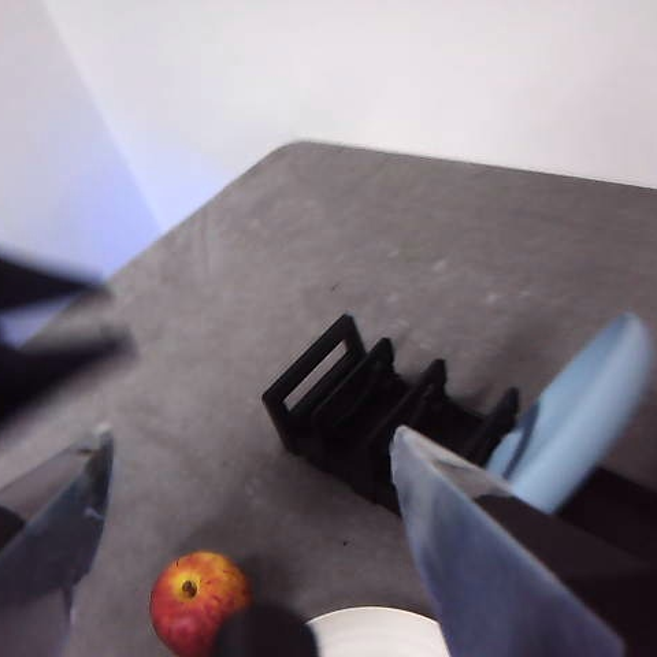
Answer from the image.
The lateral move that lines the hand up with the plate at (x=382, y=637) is 87mm right.
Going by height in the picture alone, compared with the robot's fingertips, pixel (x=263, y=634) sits lower.
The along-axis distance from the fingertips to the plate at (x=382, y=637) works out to 201mm.
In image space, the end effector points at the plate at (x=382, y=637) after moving down.
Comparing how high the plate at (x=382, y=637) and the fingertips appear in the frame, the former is lower.
